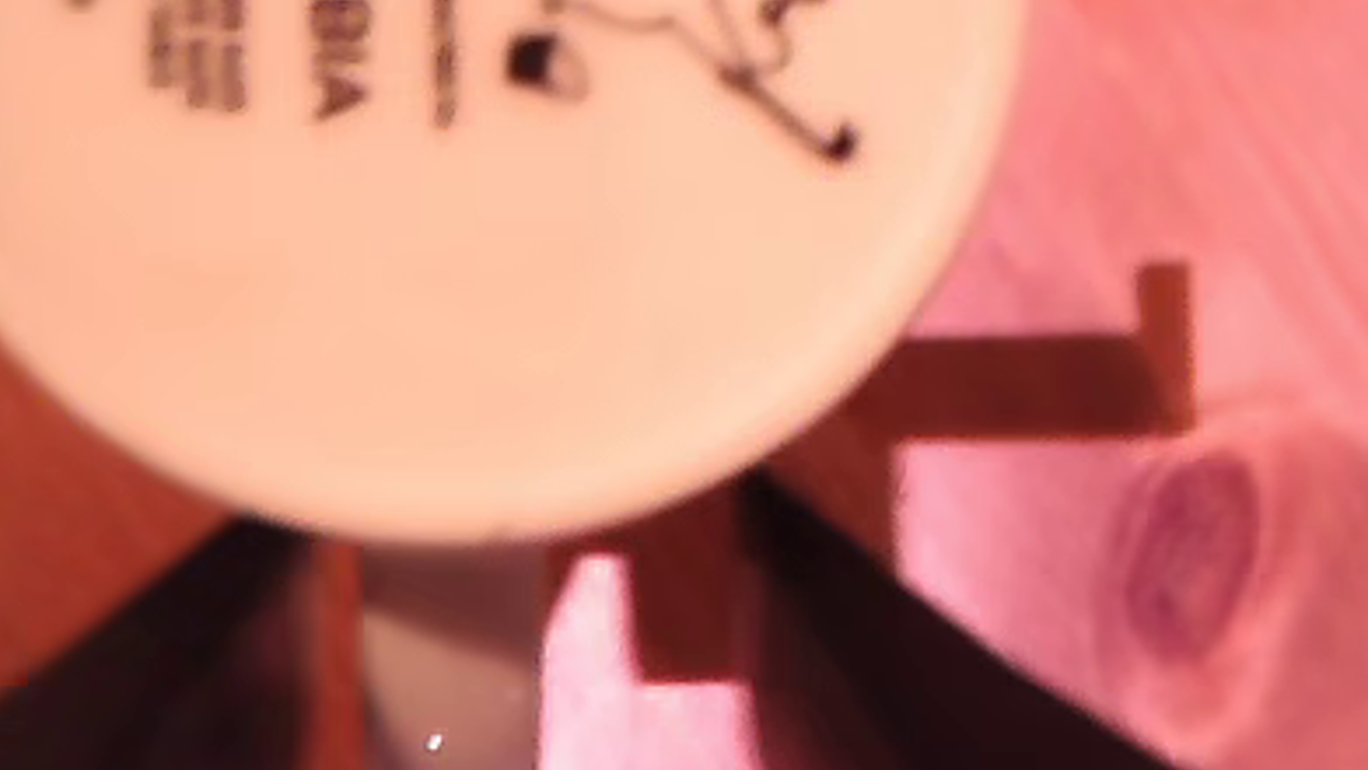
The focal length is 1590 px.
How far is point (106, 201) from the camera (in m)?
0.09
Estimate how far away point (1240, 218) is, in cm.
17.5
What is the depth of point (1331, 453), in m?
0.17
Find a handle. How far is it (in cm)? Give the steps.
Pixel: (439, 687)
Opposite edges: (365, 696), (540, 696)
Size in the image = 540 - 365 = 175 px
Real size ~ 1.3 cm
Distance = focal length * real size / size in the image = 1590 * 1.3 / 175 = 11.8 cm
